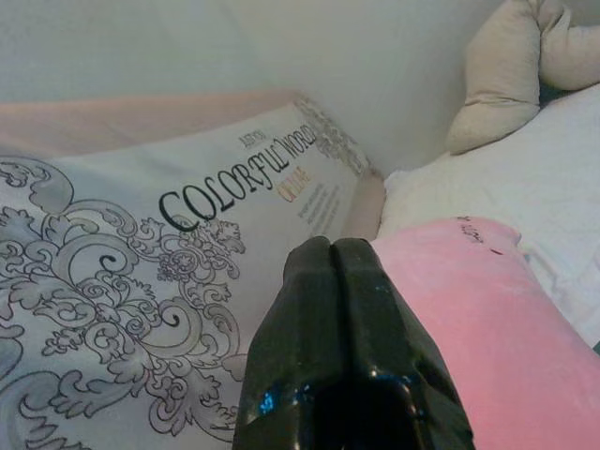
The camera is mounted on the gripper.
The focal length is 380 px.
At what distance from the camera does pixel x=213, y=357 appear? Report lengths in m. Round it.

0.37

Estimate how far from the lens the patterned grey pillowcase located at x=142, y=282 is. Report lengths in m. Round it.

0.37

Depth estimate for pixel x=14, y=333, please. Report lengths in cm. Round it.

26

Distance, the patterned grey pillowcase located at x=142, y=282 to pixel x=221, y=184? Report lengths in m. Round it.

0.24

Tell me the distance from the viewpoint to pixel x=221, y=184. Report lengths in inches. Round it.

22

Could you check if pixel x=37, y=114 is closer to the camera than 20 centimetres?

No.

